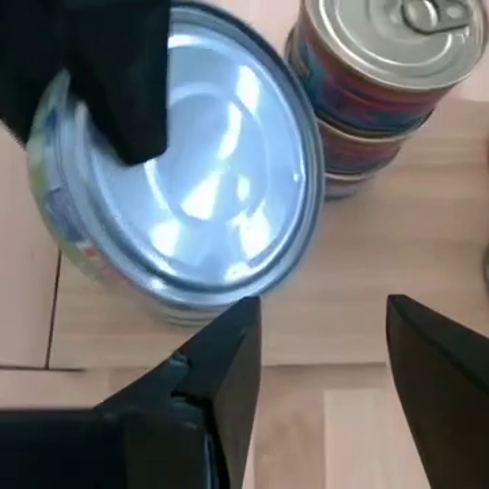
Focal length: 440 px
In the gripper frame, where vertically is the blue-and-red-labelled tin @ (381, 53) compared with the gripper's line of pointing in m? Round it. 0.06 metres up.
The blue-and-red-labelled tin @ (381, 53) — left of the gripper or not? no
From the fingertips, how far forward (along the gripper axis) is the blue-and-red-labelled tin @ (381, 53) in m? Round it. The blue-and-red-labelled tin @ (381, 53): 0.11 metres.
